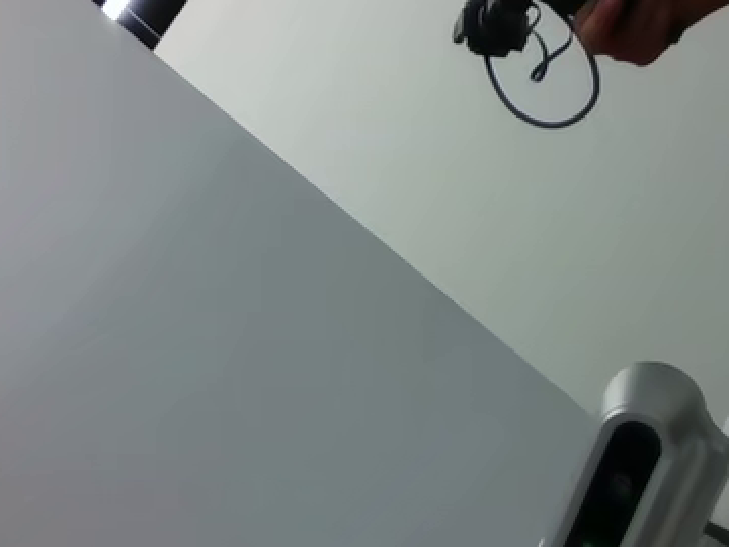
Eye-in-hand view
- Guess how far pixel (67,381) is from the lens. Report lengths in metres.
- 0.91 m from the camera.
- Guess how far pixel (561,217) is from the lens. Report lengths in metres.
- 2.67 m from the camera.
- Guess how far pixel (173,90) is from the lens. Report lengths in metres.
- 0.93 m from the camera.
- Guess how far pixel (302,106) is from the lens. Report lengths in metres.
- 2.98 m from the camera.
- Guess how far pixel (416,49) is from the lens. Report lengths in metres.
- 2.88 m from the camera.
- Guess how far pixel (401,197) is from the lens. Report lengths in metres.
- 2.82 m from the camera.
